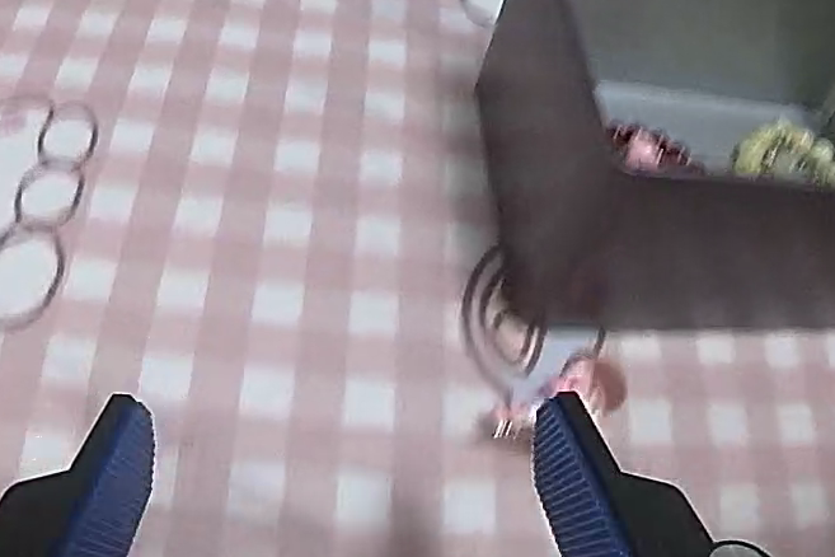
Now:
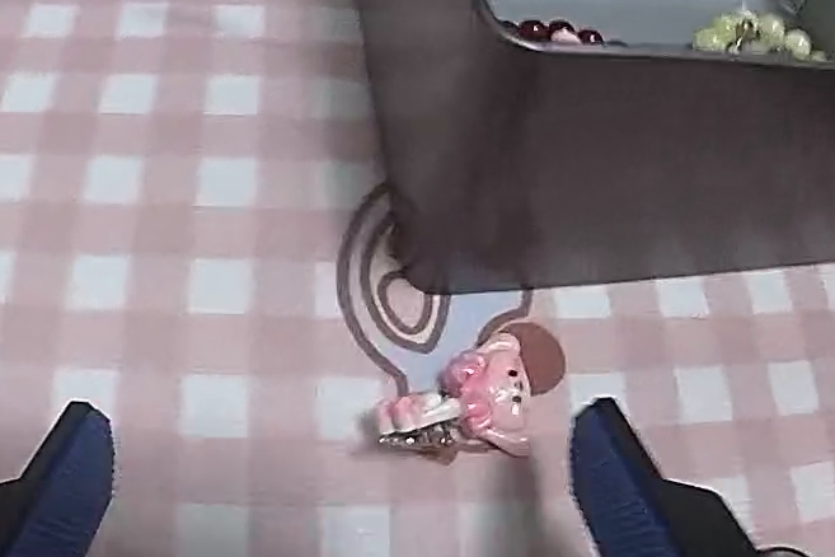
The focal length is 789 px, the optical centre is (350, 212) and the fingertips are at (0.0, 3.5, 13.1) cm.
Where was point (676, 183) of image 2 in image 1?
[717, 264]
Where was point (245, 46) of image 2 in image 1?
[389, 125]
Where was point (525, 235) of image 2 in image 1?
[601, 293]
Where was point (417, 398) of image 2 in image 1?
[520, 408]
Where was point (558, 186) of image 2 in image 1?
[627, 259]
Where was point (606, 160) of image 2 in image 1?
[669, 243]
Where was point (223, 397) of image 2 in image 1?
[374, 396]
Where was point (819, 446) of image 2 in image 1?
[813, 471]
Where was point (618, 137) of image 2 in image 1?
[679, 228]
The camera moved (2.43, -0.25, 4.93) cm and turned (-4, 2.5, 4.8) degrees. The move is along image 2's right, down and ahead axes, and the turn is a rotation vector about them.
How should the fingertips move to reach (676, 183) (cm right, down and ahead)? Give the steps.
Same point in image 1: (717, 264)
Lens distortion: too large to triangulate
Depth ≈ 12.9 cm
Right of the camera ≈ 5.7 cm
Down from the camera ≈ -0.5 cm
From the fingertips = (right, down, depth) - fingertips = (5.7, -0.5, 12.9) - (0.0, 3.5, 13.1) = (5.7, -4.0, -0.2) cm
Would the fingertips close on that exact spot? no
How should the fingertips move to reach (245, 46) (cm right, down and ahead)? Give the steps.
Same point in image 1: (389, 125)
Lens distortion: small
Without the rotation = (389, 125) rotated by (4, -2.5, -4.8) degrees = (345, 67)
Shift in x = 345 - 245 = 100 px
Pixels from centre = 345 - 350 = -5 px
Depth = (focal length · move right - pixels from centre · move ahead) / shift = (789 · 2.43 - (-5) · 4.93) / 100 = (1917.27 - (-24.65)) / 100 = 1941.92 / 100 = 19.4 cm
Right of the camera = (x - centre x) · depth / focal length = (245 - 350) · 19.4 / 789 = -2.6 cm
Down from the camera = (y - centre y) · depth / focal length = (46 - 212) · 19.4 / 789 = -4.1 cm
From the fingertips = (right, down, depth) - fingertips = (-2.6, -4.1, 19.4) - (0.0, 3.5, 13.1) = (-2.6, -7.6, 6.3) cm
Would the fingertips close on that exact spot? no
